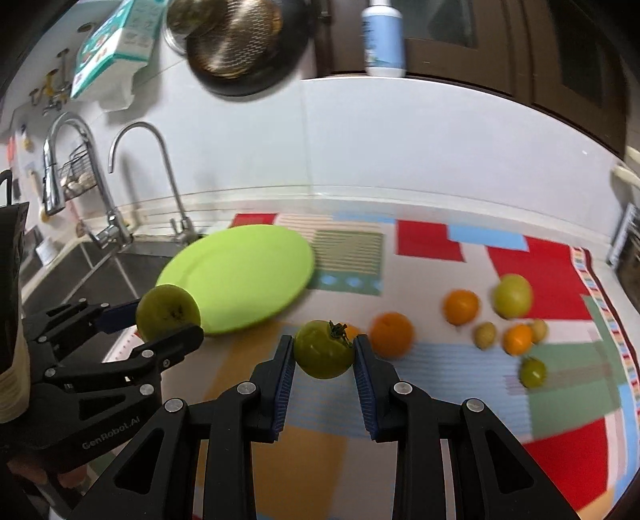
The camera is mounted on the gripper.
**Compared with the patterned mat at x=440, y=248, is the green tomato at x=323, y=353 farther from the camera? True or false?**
false

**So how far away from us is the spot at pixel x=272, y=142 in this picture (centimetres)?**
The camera is 36.5 centimetres from the spot at pixel x=272, y=142.

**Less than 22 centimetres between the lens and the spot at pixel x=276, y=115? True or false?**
false

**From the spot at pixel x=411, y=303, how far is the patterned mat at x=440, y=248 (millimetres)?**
Around 127 millimetres.

